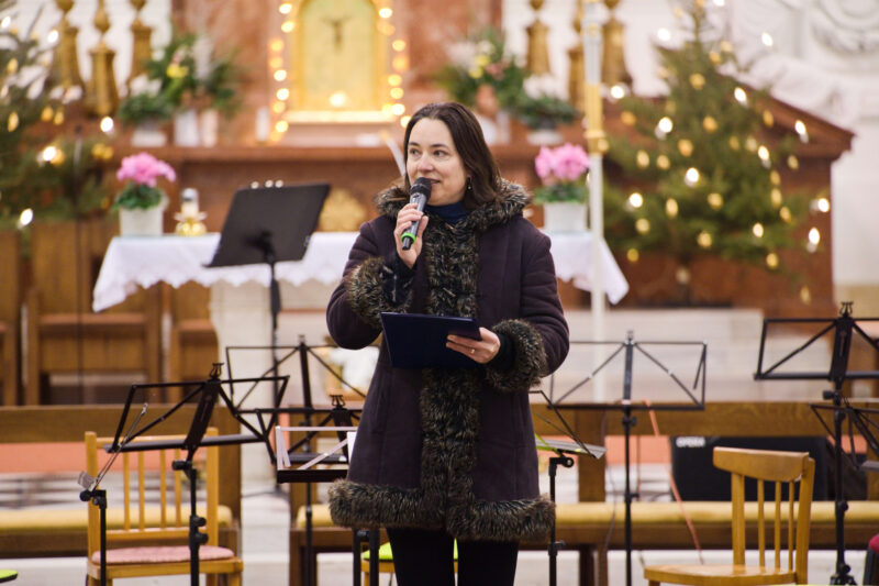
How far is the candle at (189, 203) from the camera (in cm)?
1450.0
